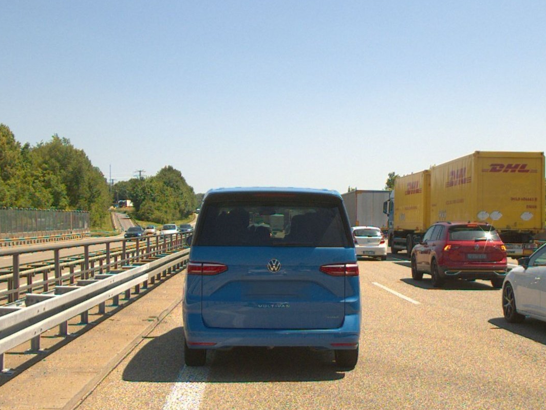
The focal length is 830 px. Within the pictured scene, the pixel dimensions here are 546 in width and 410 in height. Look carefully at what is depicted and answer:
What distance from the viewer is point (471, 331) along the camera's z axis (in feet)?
39.8

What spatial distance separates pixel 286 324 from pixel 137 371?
5.34 feet

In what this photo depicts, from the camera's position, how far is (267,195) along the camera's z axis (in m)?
8.44

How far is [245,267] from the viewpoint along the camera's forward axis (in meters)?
8.34

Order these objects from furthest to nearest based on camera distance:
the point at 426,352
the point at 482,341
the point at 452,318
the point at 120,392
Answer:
1. the point at 452,318
2. the point at 482,341
3. the point at 426,352
4. the point at 120,392

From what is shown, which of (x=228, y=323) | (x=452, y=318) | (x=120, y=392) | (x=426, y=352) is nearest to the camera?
(x=120, y=392)

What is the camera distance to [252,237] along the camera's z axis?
27.8 ft

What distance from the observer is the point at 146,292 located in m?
17.3

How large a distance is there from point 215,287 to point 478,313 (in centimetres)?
781

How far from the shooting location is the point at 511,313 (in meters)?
13.7

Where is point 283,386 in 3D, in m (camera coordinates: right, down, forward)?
(0.10, 1.64, 7.84)

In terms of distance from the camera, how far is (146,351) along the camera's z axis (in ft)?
32.5

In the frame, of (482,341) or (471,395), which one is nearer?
(471,395)

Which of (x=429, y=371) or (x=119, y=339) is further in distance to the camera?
(x=119, y=339)

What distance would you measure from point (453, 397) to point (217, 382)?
89.4 inches

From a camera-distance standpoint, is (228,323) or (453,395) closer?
(453,395)

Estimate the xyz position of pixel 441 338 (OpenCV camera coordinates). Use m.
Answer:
(2.32, 1.75, 11.35)

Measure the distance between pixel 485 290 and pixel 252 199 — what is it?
12929 millimetres

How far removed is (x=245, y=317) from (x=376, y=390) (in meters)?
1.51

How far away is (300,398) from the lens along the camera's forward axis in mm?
7665

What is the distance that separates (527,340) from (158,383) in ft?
18.1

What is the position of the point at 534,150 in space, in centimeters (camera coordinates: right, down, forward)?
(931, -184, 2944)

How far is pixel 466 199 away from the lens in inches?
1202
